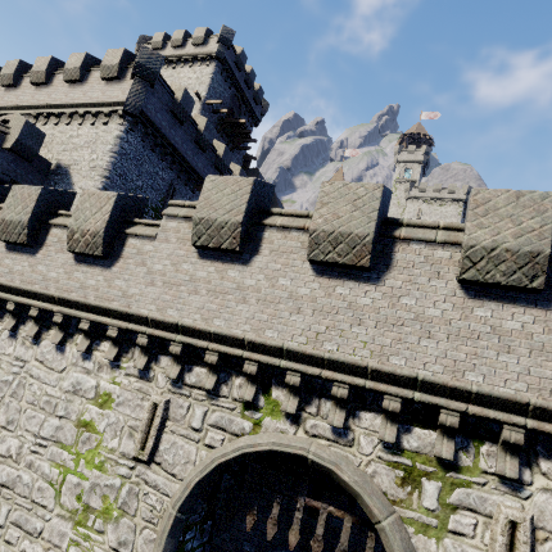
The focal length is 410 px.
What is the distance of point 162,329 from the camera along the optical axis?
9.96 meters

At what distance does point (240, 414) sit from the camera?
29.7ft

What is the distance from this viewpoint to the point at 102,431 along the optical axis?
1004 centimetres

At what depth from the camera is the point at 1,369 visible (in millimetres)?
11731

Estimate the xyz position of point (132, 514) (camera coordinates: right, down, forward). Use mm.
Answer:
(-3234, 5365, 9079)

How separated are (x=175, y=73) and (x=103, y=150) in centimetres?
2286

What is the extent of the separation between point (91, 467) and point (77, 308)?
4.09 meters

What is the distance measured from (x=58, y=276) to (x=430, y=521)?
10.8m

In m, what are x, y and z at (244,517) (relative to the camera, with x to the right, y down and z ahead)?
(-0.84, 6.37, 10.73)

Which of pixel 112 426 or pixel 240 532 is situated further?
pixel 240 532

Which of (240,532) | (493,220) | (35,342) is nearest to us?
(493,220)

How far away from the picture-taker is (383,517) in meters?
7.41

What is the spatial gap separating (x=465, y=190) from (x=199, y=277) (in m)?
77.6

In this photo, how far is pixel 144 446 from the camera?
9.47m

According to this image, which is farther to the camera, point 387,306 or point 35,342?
point 35,342

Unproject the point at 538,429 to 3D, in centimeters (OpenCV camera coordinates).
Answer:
(436, 256, 699)

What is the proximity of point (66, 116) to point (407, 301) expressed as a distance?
970 inches

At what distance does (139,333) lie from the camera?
399 inches

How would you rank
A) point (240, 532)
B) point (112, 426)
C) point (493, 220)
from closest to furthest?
point (493, 220), point (112, 426), point (240, 532)

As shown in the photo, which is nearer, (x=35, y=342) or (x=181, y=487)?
(x=181, y=487)

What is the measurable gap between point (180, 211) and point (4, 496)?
28.5ft

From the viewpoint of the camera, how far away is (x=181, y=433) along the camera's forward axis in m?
9.34

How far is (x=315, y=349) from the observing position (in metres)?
8.50
